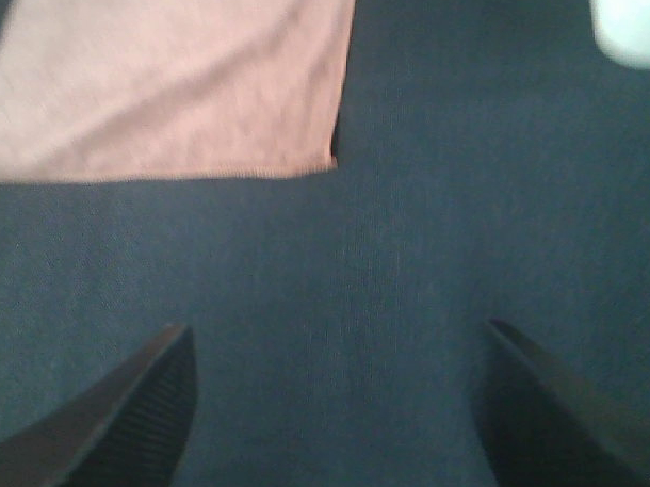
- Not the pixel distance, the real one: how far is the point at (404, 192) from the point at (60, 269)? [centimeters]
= 23.5
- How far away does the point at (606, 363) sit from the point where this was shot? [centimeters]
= 26.9
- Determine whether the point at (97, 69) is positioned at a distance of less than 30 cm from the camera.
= no
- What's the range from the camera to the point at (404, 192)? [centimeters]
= 31.6
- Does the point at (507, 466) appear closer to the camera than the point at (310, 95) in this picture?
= yes
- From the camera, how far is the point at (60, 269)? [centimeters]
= 36.3
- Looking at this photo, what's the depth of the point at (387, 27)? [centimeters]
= 34.7
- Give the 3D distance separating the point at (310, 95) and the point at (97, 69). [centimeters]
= 16.7
